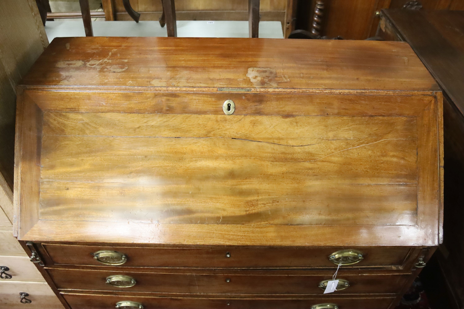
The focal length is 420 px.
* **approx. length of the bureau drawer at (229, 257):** 95.4 cm
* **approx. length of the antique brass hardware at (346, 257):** 8.6 cm
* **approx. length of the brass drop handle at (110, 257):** 8.8 cm
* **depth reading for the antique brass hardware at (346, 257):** 107.0 cm
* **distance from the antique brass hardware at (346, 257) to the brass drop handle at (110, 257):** 61.3 cm
